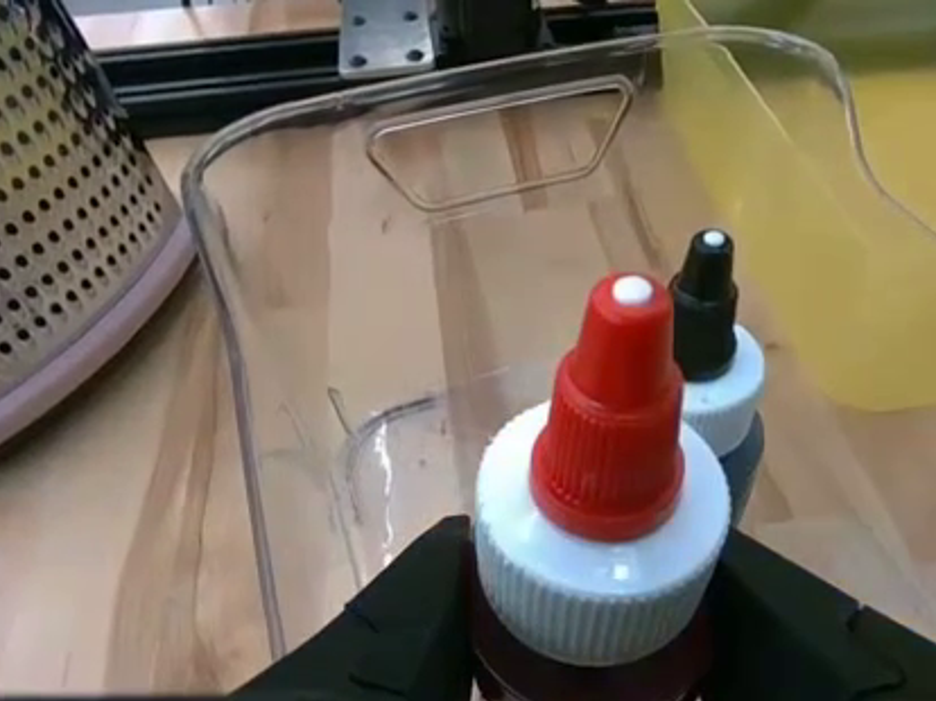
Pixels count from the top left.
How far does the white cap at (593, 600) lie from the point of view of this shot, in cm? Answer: Estimated at 7.1cm.
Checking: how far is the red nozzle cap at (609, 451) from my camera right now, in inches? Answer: I'd estimate 2.7in.
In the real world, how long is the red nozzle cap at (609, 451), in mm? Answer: It's about 25mm long.
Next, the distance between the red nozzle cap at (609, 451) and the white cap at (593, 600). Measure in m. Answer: About 0.015m apart.
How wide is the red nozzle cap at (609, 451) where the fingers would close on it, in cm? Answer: Maybe 1.2cm.
